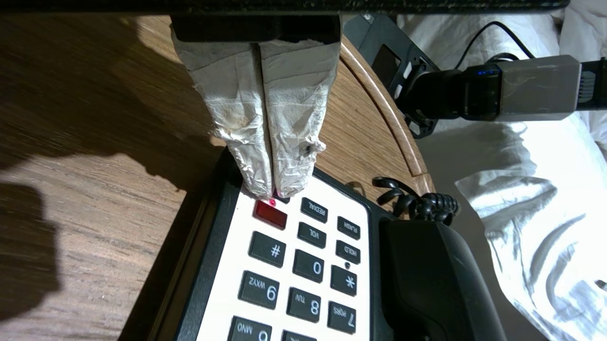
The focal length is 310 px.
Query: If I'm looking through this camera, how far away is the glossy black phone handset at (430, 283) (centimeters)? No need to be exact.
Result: roughly 14 cm
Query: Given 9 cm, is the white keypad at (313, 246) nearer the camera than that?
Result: no
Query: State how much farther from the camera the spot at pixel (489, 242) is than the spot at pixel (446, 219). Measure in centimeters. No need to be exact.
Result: roughly 30 cm
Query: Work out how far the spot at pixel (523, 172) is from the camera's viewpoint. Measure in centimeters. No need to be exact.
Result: roughly 51 cm
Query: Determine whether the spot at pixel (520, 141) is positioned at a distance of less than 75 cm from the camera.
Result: yes
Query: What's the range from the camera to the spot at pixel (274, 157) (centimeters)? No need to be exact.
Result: roughly 10 cm
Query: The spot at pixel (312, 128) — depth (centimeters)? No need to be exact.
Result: roughly 9 cm
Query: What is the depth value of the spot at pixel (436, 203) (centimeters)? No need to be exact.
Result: roughly 20 cm
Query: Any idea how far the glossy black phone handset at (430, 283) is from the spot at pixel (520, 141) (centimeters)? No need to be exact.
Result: roughly 53 cm
